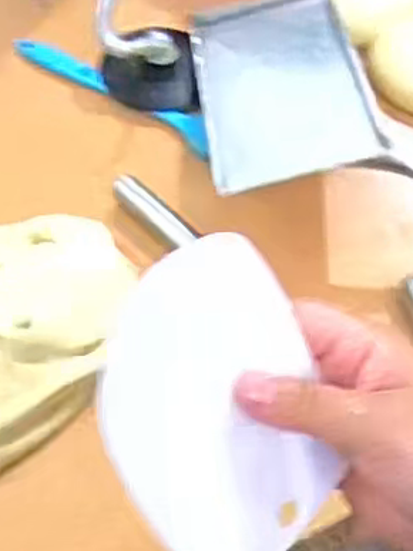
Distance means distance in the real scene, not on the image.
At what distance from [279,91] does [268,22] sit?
0.106 meters

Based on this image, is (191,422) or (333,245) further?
(333,245)

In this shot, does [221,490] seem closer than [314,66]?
Yes

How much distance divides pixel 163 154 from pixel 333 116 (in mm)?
166

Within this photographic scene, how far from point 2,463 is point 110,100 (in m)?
0.343

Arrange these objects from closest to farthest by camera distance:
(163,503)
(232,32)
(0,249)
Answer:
(163,503), (0,249), (232,32)

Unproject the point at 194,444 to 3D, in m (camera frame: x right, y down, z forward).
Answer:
(-0.004, 0.060, 0.304)

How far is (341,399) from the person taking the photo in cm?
30.4

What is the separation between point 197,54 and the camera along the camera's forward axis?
773mm

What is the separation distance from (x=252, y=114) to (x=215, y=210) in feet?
0.313

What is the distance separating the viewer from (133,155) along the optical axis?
0.769 meters

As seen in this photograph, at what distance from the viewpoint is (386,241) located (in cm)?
68.8

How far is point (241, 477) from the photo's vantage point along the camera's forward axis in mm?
310

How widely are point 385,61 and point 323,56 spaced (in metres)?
0.083

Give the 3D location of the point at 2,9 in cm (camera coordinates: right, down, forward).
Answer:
(-19.1, -24.9, 84.5)

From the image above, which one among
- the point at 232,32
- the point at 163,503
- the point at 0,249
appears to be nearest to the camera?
the point at 163,503

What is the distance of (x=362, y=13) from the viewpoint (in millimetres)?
797

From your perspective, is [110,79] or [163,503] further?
[110,79]

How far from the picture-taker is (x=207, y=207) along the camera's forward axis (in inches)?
29.40

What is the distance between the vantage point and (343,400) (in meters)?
0.304

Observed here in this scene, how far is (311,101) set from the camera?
68.5 cm

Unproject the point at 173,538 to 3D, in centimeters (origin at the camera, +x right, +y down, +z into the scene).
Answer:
(-1.2, 9.3, 30.1)

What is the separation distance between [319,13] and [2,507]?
490mm
